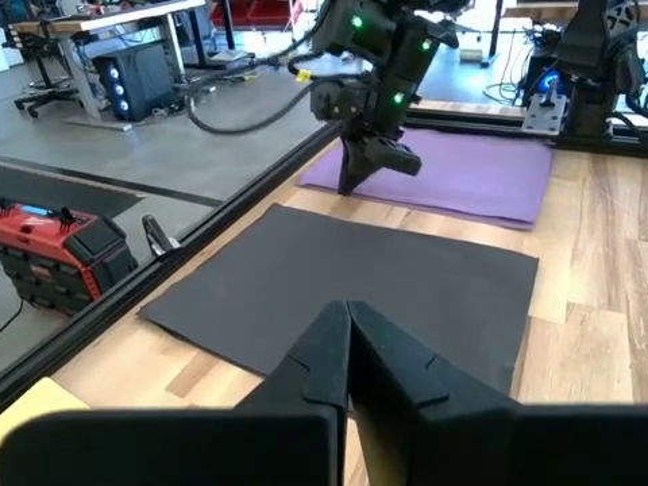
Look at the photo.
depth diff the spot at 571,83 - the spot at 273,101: -2.91 m
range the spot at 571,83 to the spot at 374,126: 0.32 m
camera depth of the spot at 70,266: 1.28 m
